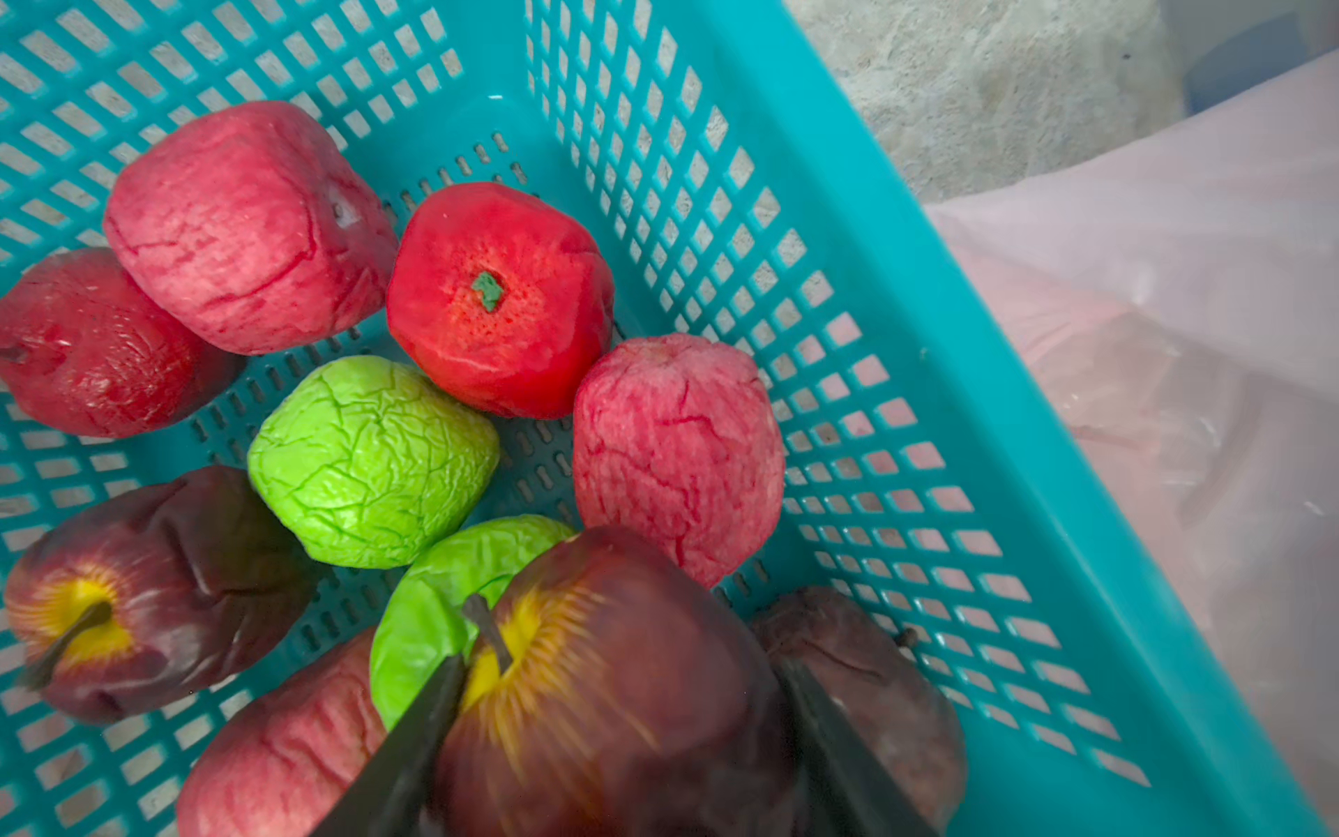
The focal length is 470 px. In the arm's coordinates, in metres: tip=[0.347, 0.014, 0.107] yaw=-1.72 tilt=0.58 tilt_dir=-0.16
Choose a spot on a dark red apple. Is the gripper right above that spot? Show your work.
Dark red apple: pixel (624, 731)
Where the gripper would land: (644, 685)
Error right in the image ≈ -0.003 m
Error up in the image ≈ 0.007 m, ignoring height (the point only appears below the landing spot because of the viewpoint)
Image right, in the arm's axes = (cos(yaw), sin(yaw)) = (cos(-1.72), sin(-1.72)) = (-0.149, -0.989)
Image up, in the arm's axes = (-sin(yaw), cos(yaw)) = (0.989, -0.149)
Move = error right · image right + error up · image up = -0.003 · (-0.149, -0.989) + 0.007 · (0.989, -0.149) = (0.007, 0.002) m
Target = tip + move = (0.347, 0.014) + (0.007, 0.002) = (0.354, 0.016) m
Length of the move = √(0.007² + 0.002²) = 0.007 m
Lined up (within 0.02 m)? 0.007 < 0.02, so yes
